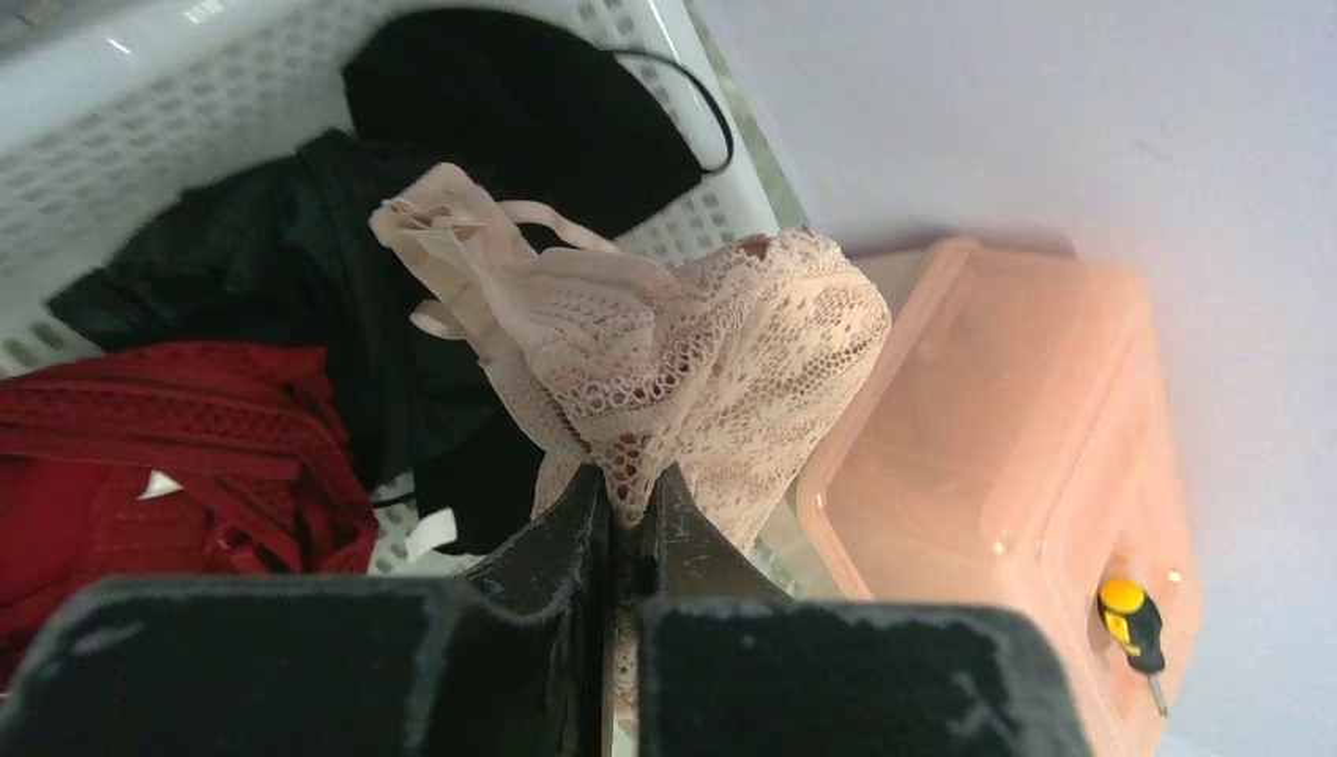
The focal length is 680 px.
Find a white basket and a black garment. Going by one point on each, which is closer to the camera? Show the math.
White basket: at (111, 95), depth ≈ 16.9 cm
Black garment: at (521, 95), depth ≈ 26.3 cm
Compare the depths: 16.9 < 26.3
Closer to the camera: white basket
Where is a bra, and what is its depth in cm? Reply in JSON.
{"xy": [694, 347], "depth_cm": 12.0}
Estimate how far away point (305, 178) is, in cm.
23.5
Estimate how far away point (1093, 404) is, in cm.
33.6
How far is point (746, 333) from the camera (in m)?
0.129
